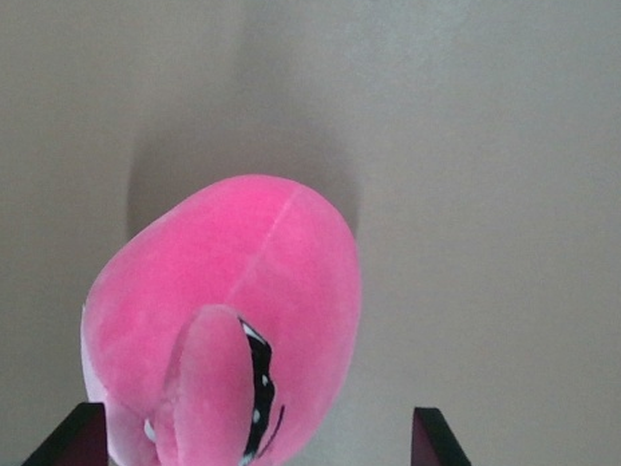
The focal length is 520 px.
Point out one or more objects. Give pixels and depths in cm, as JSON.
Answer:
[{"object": "toy", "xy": [249, 291], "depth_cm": 20.4}]

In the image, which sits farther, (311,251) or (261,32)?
(261,32)

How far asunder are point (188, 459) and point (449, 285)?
0.721 ft

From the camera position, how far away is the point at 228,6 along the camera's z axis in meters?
0.298

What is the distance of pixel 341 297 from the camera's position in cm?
24.6

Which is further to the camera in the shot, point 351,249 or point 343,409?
point 343,409

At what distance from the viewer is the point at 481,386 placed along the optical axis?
344mm

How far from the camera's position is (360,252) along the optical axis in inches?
12.85

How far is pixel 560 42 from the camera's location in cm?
29.5

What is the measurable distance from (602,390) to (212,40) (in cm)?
33.0

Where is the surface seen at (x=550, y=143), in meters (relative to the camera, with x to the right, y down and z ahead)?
(0.140, -0.052, 0.307)

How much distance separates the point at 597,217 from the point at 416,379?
15.0 centimetres

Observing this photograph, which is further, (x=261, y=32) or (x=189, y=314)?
(x=261, y=32)

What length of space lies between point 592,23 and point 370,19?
0.401ft

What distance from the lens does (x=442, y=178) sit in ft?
1.031

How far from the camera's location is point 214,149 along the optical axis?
317mm

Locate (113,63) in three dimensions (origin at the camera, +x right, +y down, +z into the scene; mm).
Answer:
(-118, -101, 307)

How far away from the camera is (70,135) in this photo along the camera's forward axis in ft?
1.045
